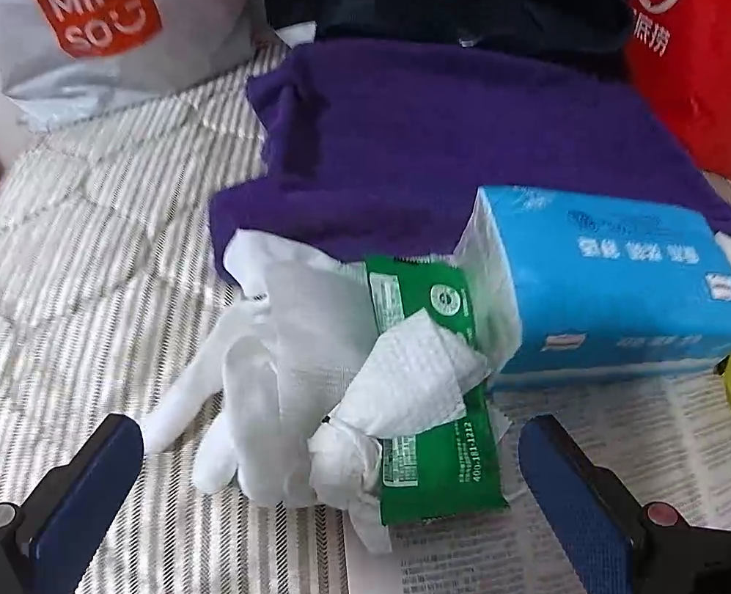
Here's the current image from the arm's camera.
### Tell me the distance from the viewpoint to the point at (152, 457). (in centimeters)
17.8 centimeters

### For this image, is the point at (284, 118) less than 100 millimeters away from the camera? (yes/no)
No

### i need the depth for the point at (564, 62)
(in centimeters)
35.4 centimeters

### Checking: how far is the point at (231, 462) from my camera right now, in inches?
6.4 inches

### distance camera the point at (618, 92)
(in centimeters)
35.9 centimeters

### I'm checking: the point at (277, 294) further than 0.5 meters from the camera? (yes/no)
No

